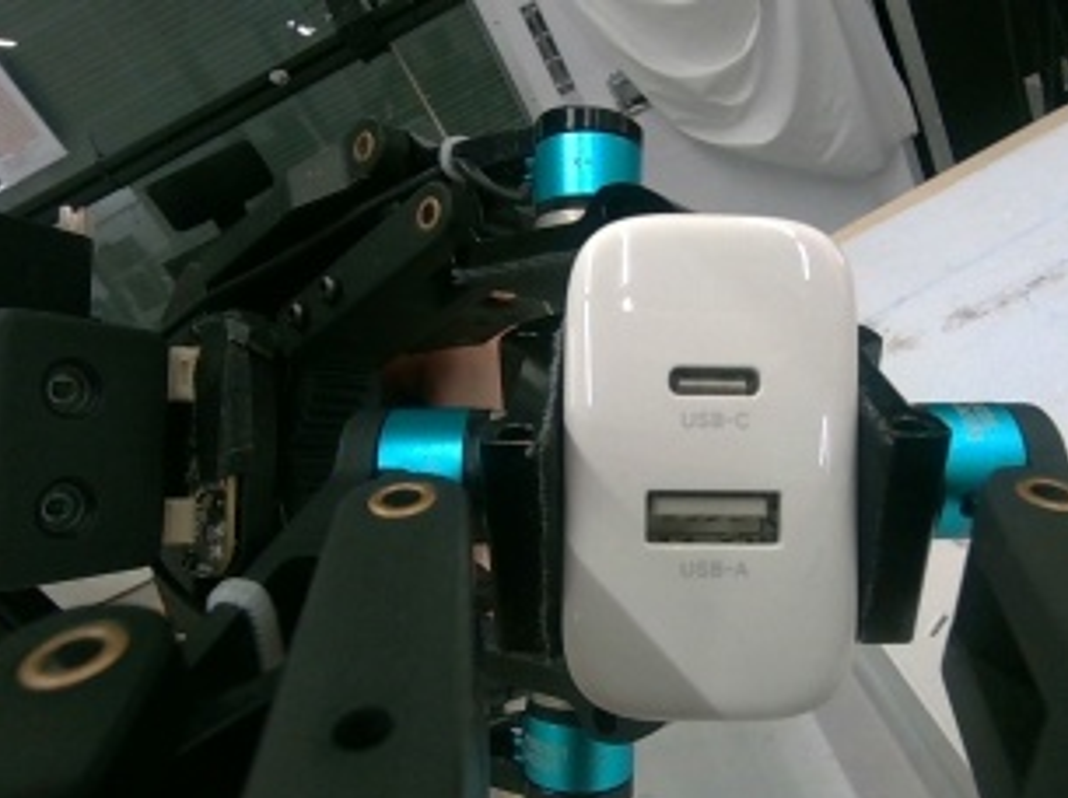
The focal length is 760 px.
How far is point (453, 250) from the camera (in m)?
0.126
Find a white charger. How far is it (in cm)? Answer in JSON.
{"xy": [709, 393], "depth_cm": 9.0}
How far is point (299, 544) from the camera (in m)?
0.079
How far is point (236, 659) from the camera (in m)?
0.069
